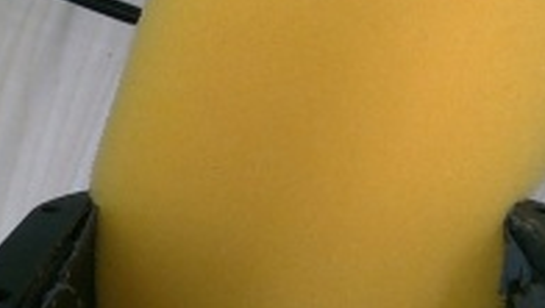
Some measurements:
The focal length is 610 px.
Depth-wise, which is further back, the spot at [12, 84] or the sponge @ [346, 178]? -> spot at [12, 84]
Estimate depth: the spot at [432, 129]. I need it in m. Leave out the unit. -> 0.094
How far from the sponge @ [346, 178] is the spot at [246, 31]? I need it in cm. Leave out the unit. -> 2.8
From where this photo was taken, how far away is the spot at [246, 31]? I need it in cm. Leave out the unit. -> 9.6
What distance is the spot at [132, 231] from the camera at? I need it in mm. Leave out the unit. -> 98
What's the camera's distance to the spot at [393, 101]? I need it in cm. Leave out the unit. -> 9.4
